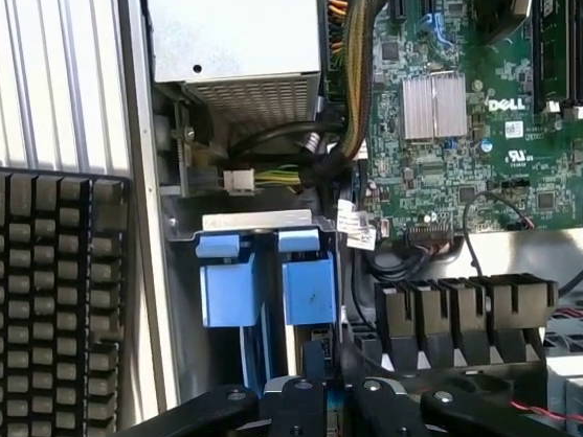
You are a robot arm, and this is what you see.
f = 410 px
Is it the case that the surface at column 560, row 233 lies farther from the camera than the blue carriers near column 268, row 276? yes
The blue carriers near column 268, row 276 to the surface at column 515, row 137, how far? 217 millimeters
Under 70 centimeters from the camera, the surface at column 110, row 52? yes
